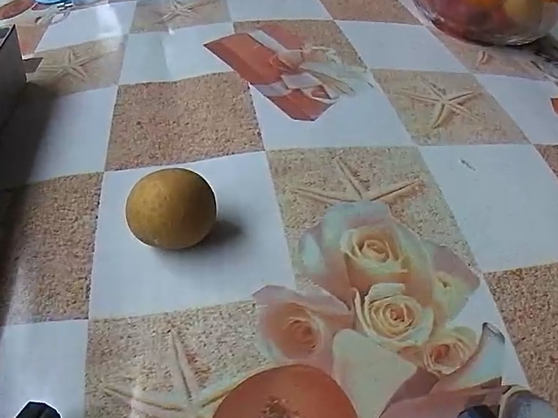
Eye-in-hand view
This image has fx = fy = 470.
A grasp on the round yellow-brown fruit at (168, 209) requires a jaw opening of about 0.03 metres.
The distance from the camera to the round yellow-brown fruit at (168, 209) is 0.13 metres.
